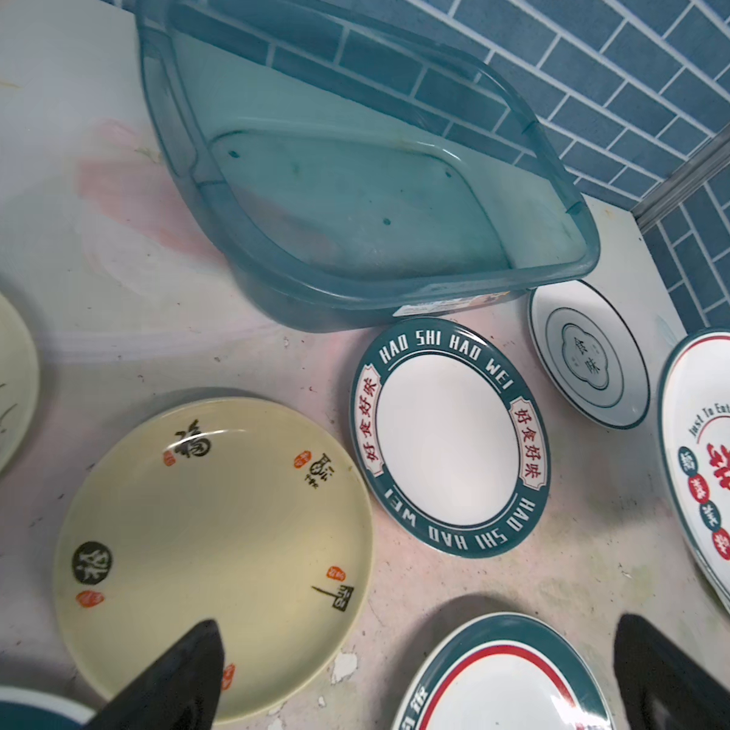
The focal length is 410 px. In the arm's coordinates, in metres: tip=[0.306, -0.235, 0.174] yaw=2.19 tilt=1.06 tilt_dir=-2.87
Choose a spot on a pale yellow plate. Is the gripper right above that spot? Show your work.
Pale yellow plate: at (215, 538)
Spot straight below the gripper: (263, 625)
Offset right in the image ≈ -0.032 m
Offset up in the image ≈ 0.039 m
Image right, in the arm's axes = (cos(yaw), sin(yaw)) = (cos(2.19), sin(2.19)) = (-0.580, 0.814)
Image up, in the arm's axes = (-sin(yaw), cos(yaw)) = (-0.814, -0.580)
Move = offset right × image right + offset up × image up = -0.032 × (-0.580, 0.814) + 0.039 × (-0.814, -0.580) = (-0.013, -0.049) m
New position = tip + move = (0.306, -0.235) + (-0.013, -0.049) = (0.293, -0.284) m
Distance to move = √((-0.013)² + (-0.049)²) = 0.051 m
Lined up (within 0.02 m)? 0.051 ≥ 0.02, so no
